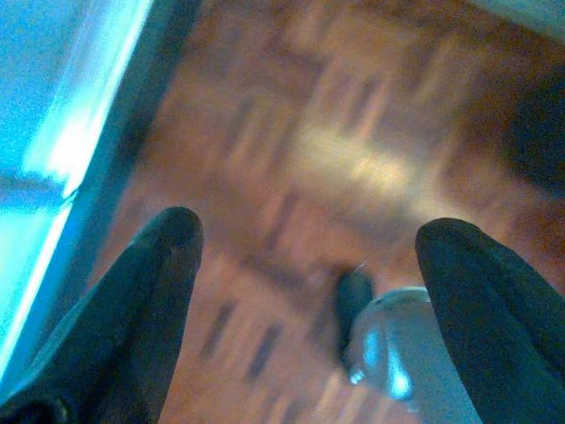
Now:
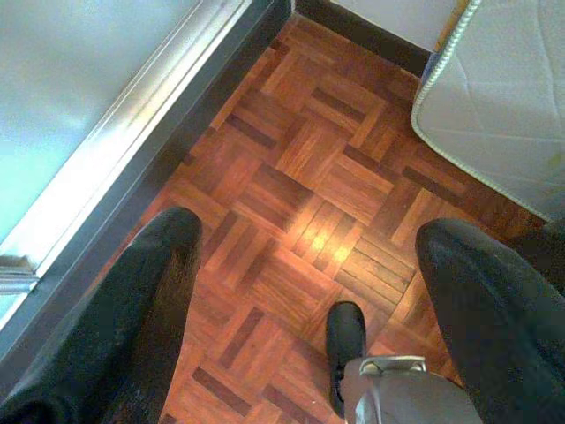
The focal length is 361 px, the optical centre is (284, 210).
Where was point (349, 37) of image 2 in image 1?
out of view
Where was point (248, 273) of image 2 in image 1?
[277, 159]
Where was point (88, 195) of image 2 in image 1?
[96, 110]
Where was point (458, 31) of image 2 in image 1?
out of view
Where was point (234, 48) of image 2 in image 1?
out of view
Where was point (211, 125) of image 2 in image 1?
[200, 10]
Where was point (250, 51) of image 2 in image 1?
out of view
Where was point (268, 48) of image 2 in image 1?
out of view
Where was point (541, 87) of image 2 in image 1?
out of view
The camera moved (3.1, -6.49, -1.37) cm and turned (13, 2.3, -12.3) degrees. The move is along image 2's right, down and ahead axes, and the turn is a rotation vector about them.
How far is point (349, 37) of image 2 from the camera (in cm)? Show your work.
Match in image 1: out of view, so can't triangulate
Depth by eye ≈ 75.7 cm
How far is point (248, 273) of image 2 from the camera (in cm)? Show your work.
Match in image 1: (277, 159)
Lens distortion: small
Corrected for the turn = (277, 159) rotated by (-13, -2.3, 12.3) degrees = (265, 239)
Parallax in y = 239 - 273 = -34 px
Pixels from centre = 239 - 210 = 29 px
Depth = (focal length * move down - pixels from centre * move ahead) / parallax = (361 * (-6.49) - 29 * (-1.37)) / (-34) = (-2342.89 - (-39.73)) / (-34) = -2303.16 / (-34) = 67.7 cm
